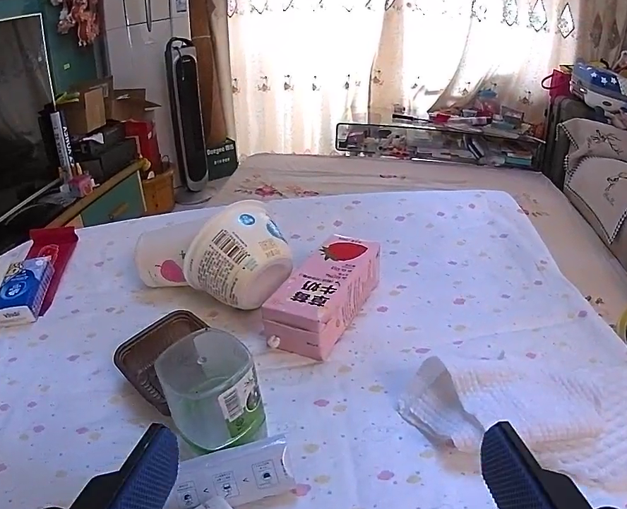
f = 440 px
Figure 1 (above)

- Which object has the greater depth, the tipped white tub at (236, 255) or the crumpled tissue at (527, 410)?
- the tipped white tub
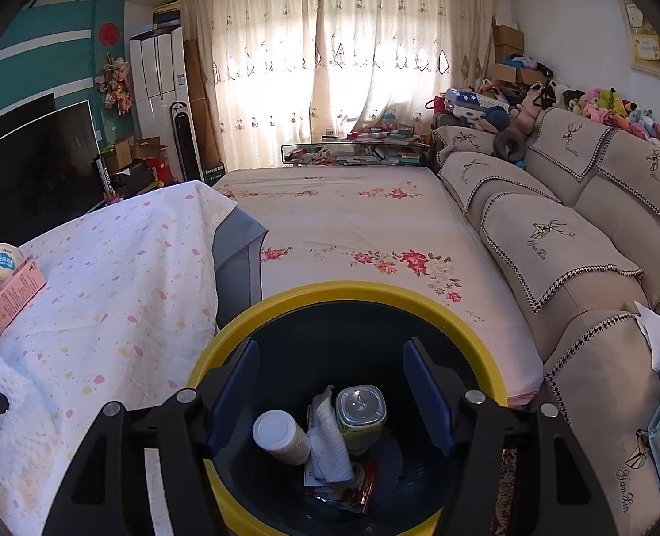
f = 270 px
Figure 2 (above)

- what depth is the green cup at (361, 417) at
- 23.8 cm
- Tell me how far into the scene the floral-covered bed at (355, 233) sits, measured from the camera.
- 127.3 cm
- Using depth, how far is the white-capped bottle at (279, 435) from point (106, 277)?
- 23.7 cm
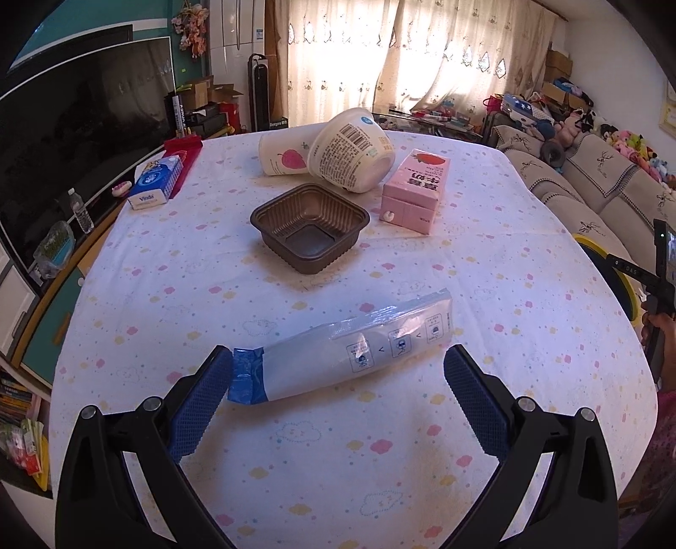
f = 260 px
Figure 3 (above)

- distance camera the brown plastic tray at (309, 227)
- 21.4 cm
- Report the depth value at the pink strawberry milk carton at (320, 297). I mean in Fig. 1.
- 31.5 cm
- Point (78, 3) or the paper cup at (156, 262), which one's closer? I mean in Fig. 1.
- the paper cup at (156, 262)
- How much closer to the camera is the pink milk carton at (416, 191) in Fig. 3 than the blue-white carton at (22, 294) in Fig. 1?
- 16.1 cm
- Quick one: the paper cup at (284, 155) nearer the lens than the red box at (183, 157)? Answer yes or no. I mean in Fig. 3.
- yes
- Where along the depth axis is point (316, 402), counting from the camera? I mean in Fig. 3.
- 12.6 cm
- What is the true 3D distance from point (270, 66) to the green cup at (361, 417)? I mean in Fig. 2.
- 281.5 cm
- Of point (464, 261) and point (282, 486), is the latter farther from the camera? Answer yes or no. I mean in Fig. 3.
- no
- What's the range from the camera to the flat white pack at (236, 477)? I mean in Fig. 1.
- 20.1 cm
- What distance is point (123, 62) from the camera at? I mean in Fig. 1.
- 222.3 cm
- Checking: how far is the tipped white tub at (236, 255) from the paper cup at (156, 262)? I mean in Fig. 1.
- 9.4 cm
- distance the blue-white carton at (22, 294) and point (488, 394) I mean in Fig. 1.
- 41.9 cm
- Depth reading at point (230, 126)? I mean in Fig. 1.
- 288.9 cm
